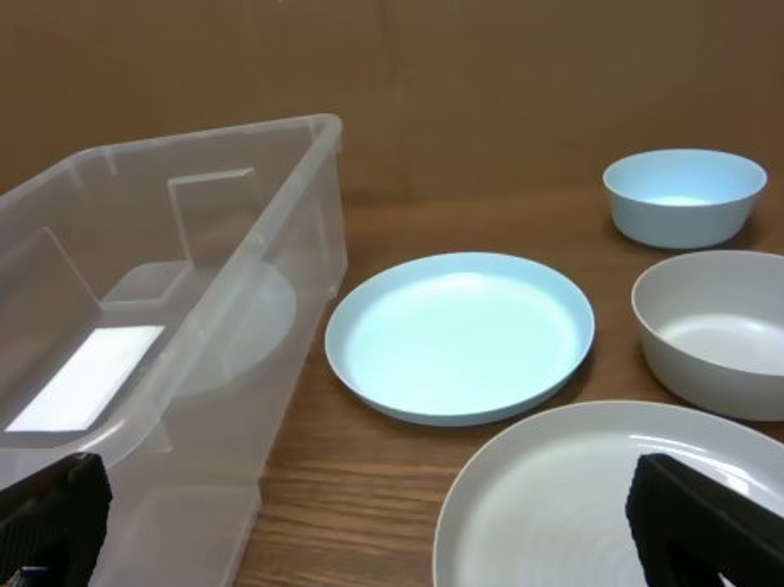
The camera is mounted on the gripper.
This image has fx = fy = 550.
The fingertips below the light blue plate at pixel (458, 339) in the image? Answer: yes
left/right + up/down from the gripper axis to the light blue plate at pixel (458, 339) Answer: right by 6.9 cm; down by 13.1 cm
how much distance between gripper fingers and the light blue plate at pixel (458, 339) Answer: ~31.5 cm
